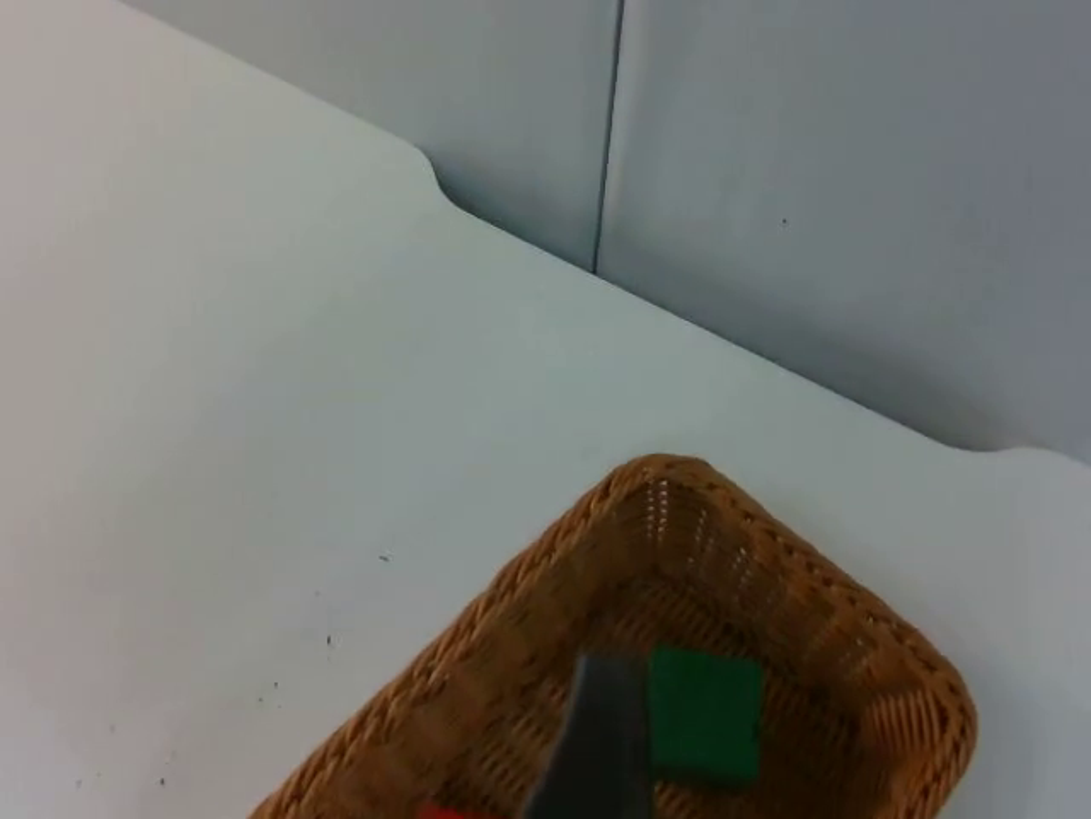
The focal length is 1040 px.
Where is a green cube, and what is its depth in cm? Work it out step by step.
Location: (703, 714)
Edge pixels: (700, 781), (706, 654)
Size in the image = √((706 − 700)² + (781 − 654)²) = 127 px
True size ≈ 5.3 cm
Distance = focal length × true size ÷ size in the image = 1040 × 5.3 ÷ 127 = 43.4 cm
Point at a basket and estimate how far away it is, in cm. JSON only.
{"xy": [820, 598], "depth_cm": 47.0}
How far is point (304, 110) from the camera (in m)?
0.698
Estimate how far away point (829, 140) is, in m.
0.499
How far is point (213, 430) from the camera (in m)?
0.577
